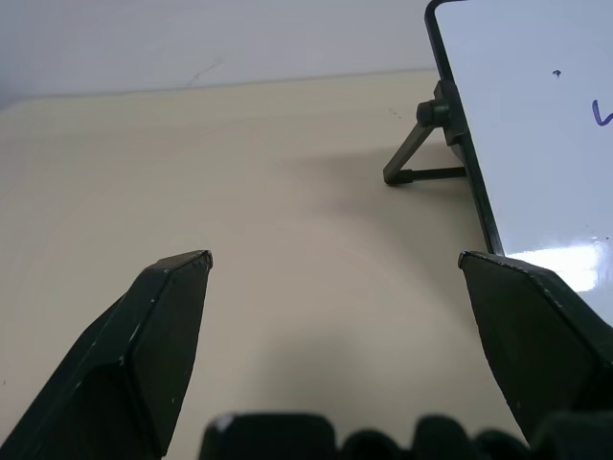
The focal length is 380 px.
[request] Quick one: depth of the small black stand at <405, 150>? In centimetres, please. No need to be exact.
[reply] That's 25 cm.
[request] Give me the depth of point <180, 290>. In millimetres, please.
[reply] Roughly 78 mm.
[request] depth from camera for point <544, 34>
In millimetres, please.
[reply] It's about 209 mm away.
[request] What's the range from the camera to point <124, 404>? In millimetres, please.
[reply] The camera is 62 mm from point <124, 404>.
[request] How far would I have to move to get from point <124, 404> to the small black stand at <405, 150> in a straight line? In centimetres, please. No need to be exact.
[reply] I get 23 cm.
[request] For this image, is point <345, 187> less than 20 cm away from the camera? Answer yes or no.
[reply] No.
